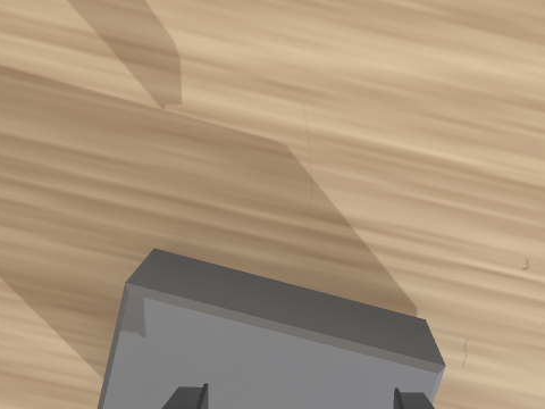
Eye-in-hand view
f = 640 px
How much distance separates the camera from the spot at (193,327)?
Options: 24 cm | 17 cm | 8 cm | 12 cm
12 cm
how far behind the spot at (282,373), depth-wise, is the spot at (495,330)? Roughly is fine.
2 cm.
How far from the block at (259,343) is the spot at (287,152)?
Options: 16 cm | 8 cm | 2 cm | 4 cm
4 cm
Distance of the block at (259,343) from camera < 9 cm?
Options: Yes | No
No
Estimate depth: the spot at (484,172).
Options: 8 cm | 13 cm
13 cm
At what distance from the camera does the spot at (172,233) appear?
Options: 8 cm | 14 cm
14 cm
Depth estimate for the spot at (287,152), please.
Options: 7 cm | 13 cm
13 cm
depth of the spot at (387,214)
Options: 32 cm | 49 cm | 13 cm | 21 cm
13 cm
